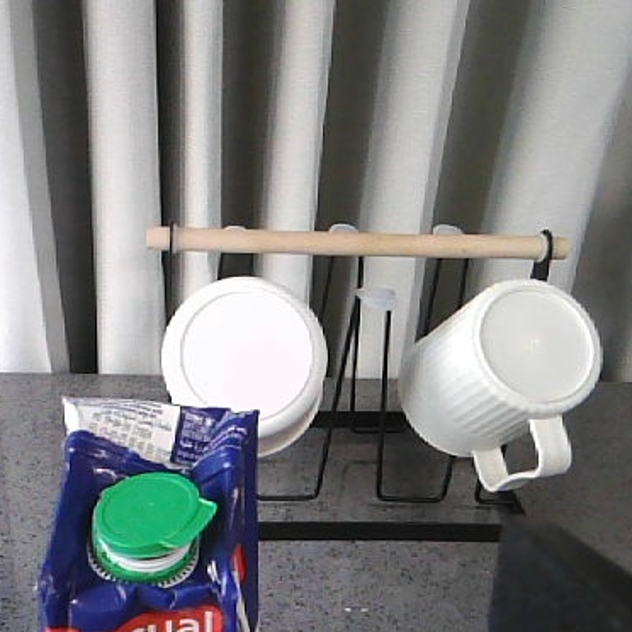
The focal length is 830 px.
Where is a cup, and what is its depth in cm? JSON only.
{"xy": [496, 374], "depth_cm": 42.3}
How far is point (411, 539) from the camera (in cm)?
51.6
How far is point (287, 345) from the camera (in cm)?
42.6
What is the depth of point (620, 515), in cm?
55.2
